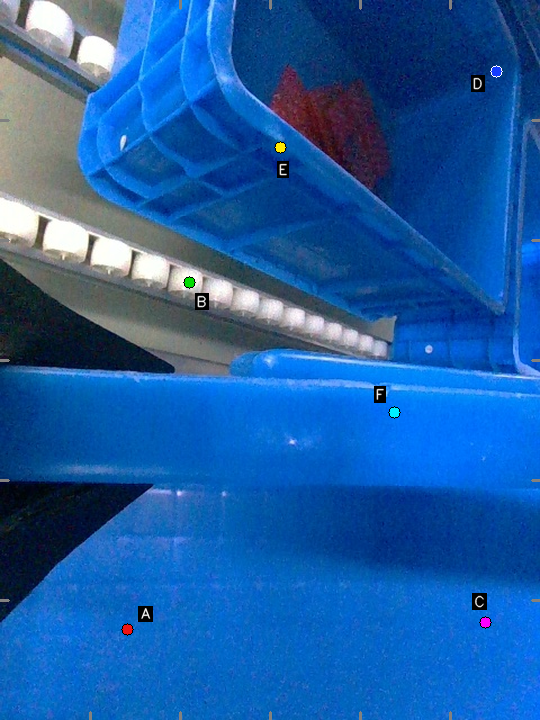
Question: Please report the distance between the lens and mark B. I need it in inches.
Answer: 16.4

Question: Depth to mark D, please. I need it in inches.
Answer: 21.6

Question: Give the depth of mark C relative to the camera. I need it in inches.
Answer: 8.8

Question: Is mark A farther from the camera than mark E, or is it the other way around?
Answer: mark E

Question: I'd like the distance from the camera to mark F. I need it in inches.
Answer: 2.8

